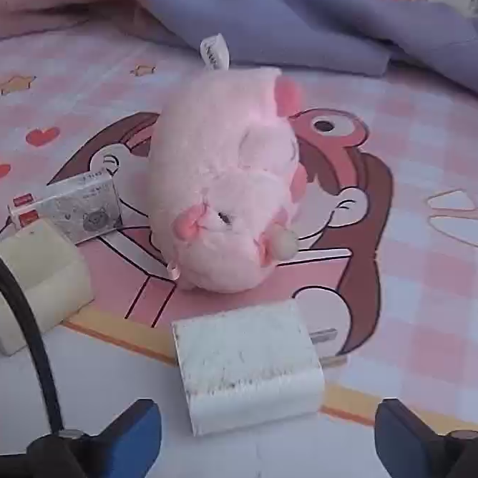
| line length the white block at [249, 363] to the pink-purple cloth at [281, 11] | 30.3 cm |
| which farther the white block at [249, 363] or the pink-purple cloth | the pink-purple cloth |
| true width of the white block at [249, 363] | 5.0 cm |
